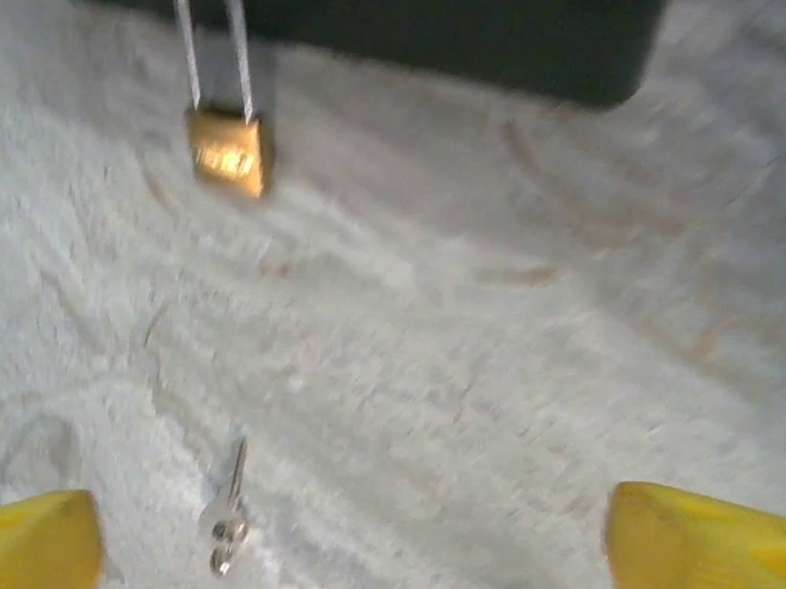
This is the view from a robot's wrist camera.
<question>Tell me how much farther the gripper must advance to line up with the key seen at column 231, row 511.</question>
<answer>About 7.7cm.</answer>
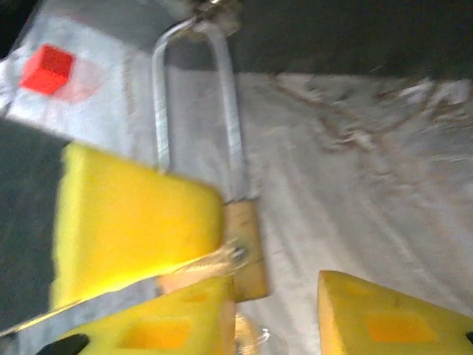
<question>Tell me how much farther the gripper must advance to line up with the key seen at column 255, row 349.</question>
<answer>About 2.6cm.</answer>
